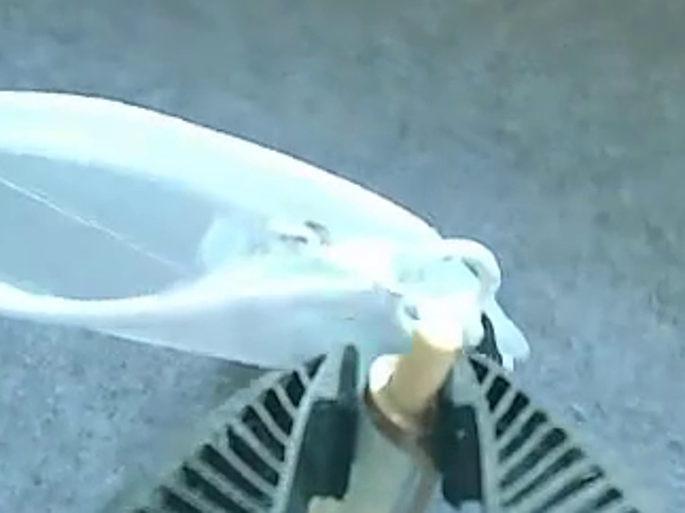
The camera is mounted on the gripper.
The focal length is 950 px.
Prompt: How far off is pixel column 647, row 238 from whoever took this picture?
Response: Looks like 39.4cm.

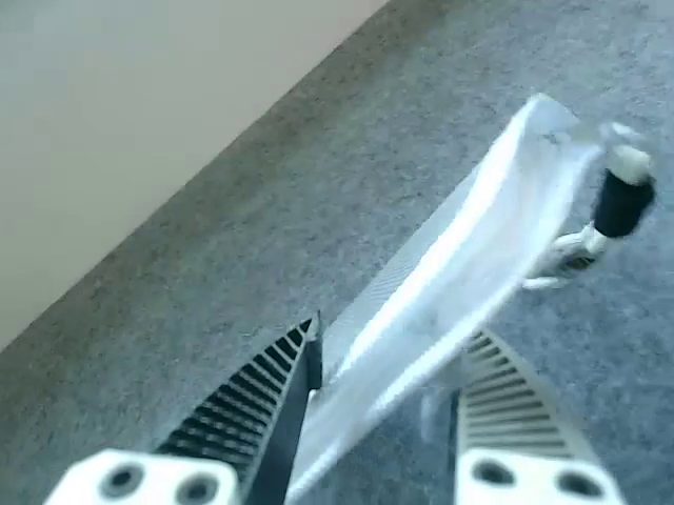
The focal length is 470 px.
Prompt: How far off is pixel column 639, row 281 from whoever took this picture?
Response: Looks like 25.0cm.

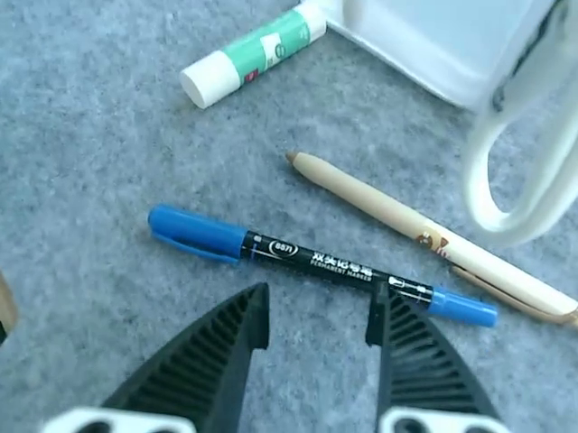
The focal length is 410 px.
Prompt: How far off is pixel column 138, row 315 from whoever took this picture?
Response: Looks like 15.5cm.

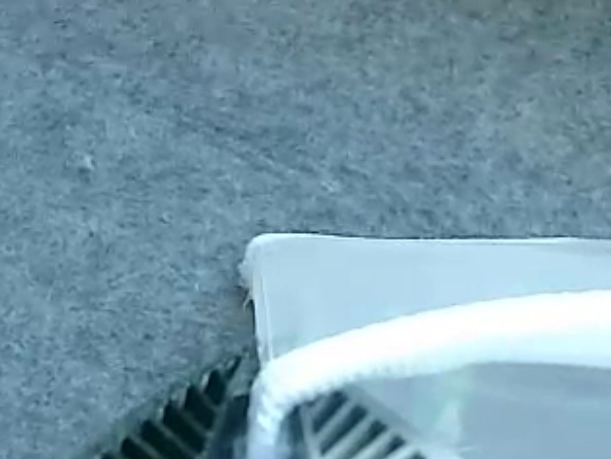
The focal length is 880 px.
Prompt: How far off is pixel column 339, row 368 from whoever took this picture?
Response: Looks like 12.1cm.

